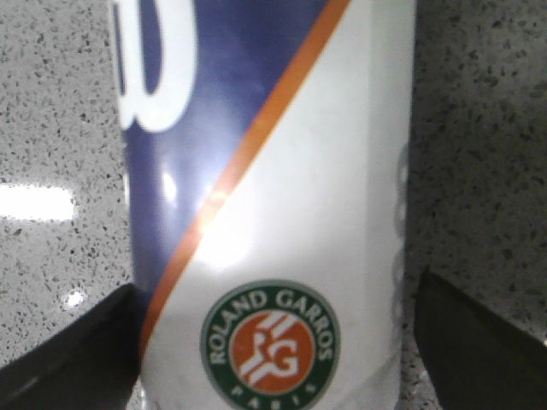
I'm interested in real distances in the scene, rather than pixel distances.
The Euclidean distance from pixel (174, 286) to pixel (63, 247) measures 10 cm.
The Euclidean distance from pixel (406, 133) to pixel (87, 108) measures 11 cm.
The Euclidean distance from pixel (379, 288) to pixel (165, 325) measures 4 cm.
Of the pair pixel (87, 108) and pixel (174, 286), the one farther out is pixel (87, 108).
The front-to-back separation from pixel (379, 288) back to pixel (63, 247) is 8 cm.
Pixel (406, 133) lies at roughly 8 cm from the camera.
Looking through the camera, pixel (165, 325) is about 8 cm away.
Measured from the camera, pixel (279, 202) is 7 cm away.
